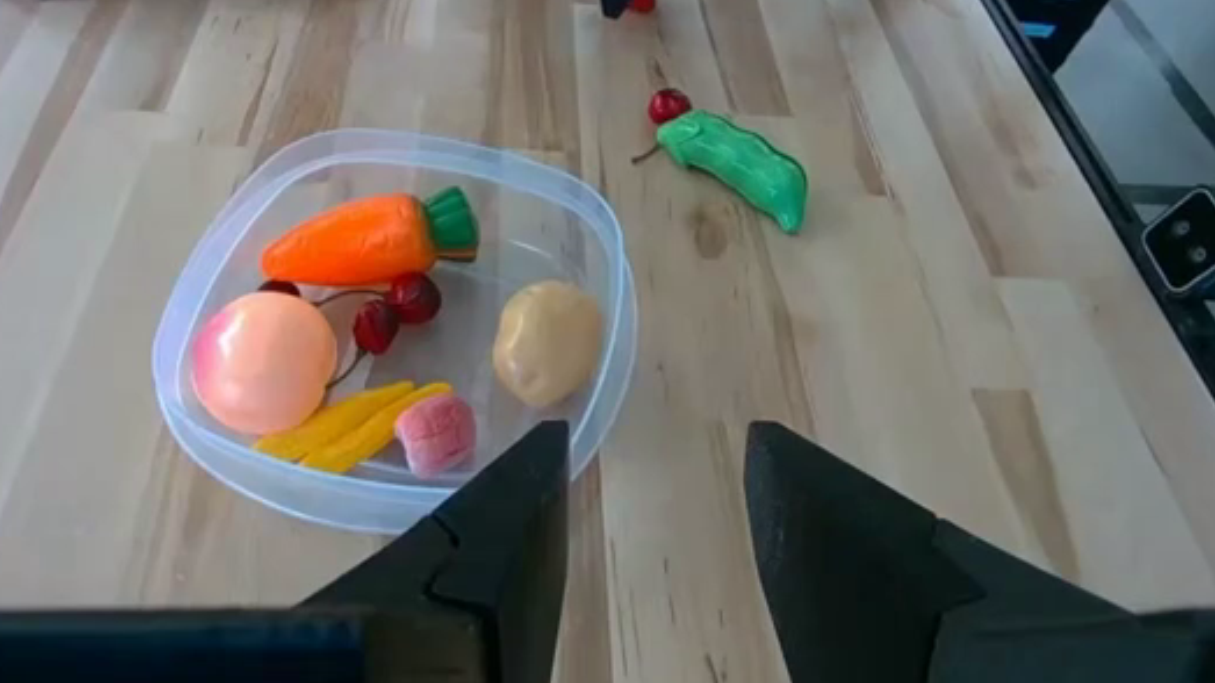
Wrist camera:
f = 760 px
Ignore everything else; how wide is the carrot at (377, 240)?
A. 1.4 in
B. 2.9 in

A

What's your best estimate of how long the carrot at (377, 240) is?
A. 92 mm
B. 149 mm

A

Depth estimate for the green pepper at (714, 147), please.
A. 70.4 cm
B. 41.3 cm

B

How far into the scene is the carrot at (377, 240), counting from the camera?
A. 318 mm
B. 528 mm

A

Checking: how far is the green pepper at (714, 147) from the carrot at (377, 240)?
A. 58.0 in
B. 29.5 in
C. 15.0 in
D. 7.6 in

D

